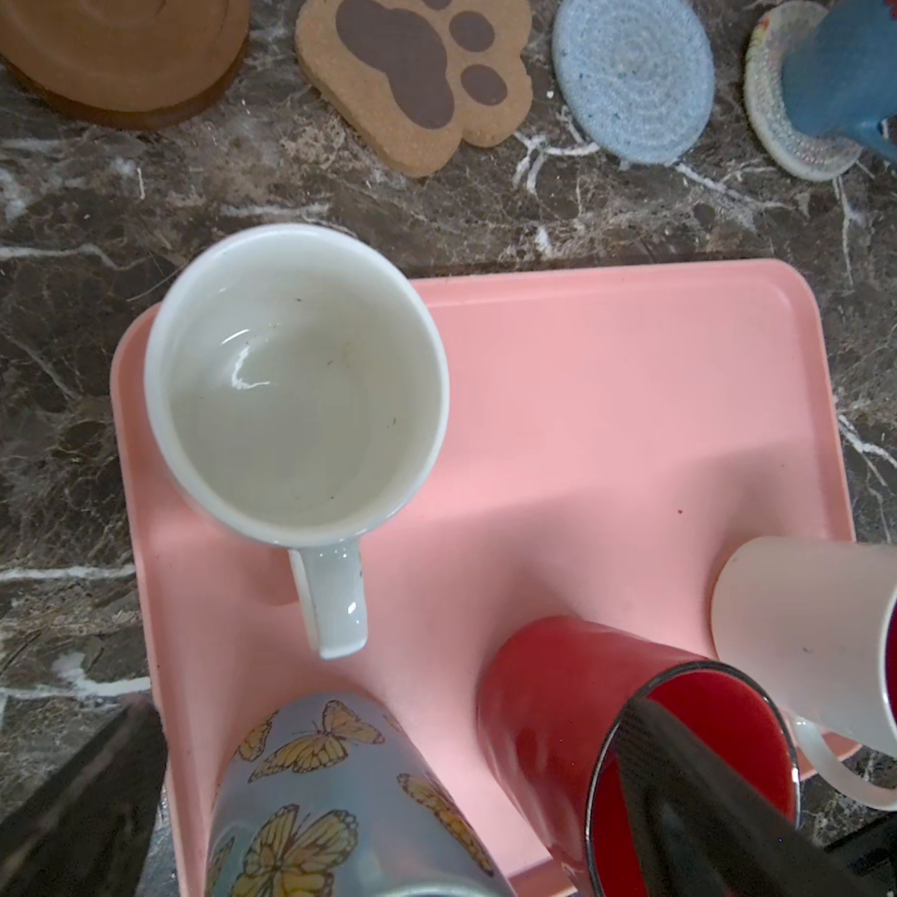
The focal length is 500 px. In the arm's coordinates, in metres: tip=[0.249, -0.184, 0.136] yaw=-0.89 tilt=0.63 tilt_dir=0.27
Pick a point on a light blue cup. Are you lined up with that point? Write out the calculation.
Light blue cup: pixel (335, 814)
Spot straight below the gripper: (330, 654)
Gap right in the image ≈ -0.001 m
Gap up in the image ≈ -0.035 m
Image right, in the arm's axes = (cos(yaw), sin(yaw)) = (cos(-0.89), sin(-0.89)) = (0.629, -0.777)
Image up, in the arm's axes = (-sin(yaw), cos(yaw)) = (0.777, 0.629)
Move = gap right × image right + gap up × image up = -0.001 × (0.629, -0.777) + (-0.035) × (0.777, 0.629) = (-0.028, -0.021) m
Goal = tip + move = (0.249, -0.184) + (-0.028, -0.021) = (0.221, -0.205) m
Distance to move = √((-0.028)² + (-0.021)²) = 0.035 m
Lined up (within 0.02 m)? 0.035 ≥ 0.02, so no
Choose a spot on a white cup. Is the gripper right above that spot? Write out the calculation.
White cup: pixel (295, 362)
Spot straight below the gripper: (330, 654)
Gap right in the image ≈ -0.005 m
Gap up in the image ≈ 0.098 m
Image right, in the arm's axes = (cos(yaw), sin(yaw)) = (cos(-0.89), sin(-0.89)) = (0.629, -0.777)
Image up, in the arm's axes = (-sin(yaw), cos(yaw)) = (0.777, 0.629)
Move = gap right × image right + gap up × image up = -0.005 × (0.629, -0.777) + 0.098 × (0.777, 0.629) = (0.073, 0.066) m
Goal = tip + move = (0.249, -0.184) + (0.073, 0.066) = (0.322, -0.118) m
Distance to move = √(0.073² + 0.066²) = 0.098 m
Lined up (within 0.02 m)? 0.098 ≥ 0.02, so no
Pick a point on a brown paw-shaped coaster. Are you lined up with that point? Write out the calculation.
Brown paw-shaped coaster: pixel (415, 66)
Spot straight below the gripper: (330, 654)
Gap right in the image ≈ 0.049 m
Gap up in the image ≈ 0.237 m
Image right, in the arm's axes = (cos(yaw), sin(yaw)) = (cos(-0.89), sin(-0.89)) = (0.629, -0.777)
Image up, in the arm's axes = (-sin(yaw), cos(yaw)) = (0.777, 0.629)
Move = gap right × image right + gap up × image up = 0.049 × (0.629, -0.777) + 0.237 × (0.777, 0.629) = (0.215, 0.111) m
Goal = tip + move = (0.249, -0.184) + (0.215, 0.111) = (0.464, -0.073) m
Distance to move = √(0.215² + 0.111²) = 0.242 m
Lined up (within 0.02 m)? 0.242 ≥ 0.02, so no
